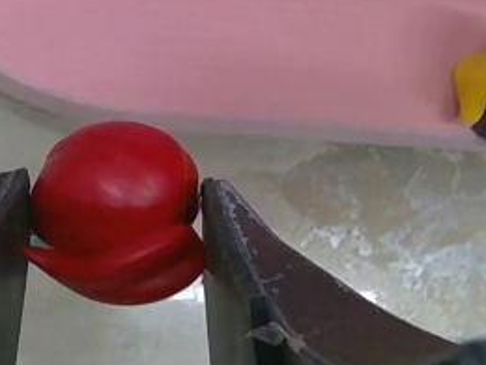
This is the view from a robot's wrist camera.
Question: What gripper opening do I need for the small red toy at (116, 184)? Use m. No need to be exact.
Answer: 0.03

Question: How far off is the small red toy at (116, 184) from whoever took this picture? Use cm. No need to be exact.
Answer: 13

